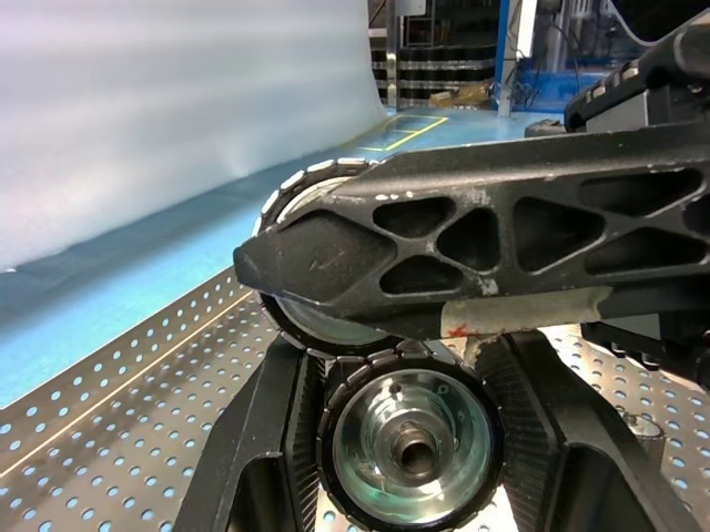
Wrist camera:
**Question:** For this image, determine the depth of the metal roller at (408,447).
[a] 3 centimetres
[b] 5 centimetres
[c] 7 centimetres
**Answer:** c

**Question:** Is the surface at (47,306) nearer to the camera than the surface at (655,16), or the other way round?
[a] the surface at (655,16)
[b] the surface at (47,306)
**Answer:** a

**Question:** Say the depth of the surface at (642,280).
[a] 9 centimetres
[b] 6 centimetres
**Answer:** b

**Question:** In this picture, how far from the camera is the surface at (146,390)?
[a] 32 centimetres
[b] 18 centimetres
**Answer:** a

**Question:** Camera distance of the surface at (544,302)?
[a] 15 centimetres
[b] 23 centimetres
[c] 6 centimetres
[d] 10 centimetres
**Answer:** c

**Question:** Please report the distance between the lens and the surface at (412,419).
[a] 26 centimetres
[b] 7 centimetres
[c] 14 centimetres
[d] 50 centimetres
**Answer:** b

**Question:** the depth at the surface at (290,239)?
[a] 6 centimetres
[b] 4 centimetres
**Answer:** a

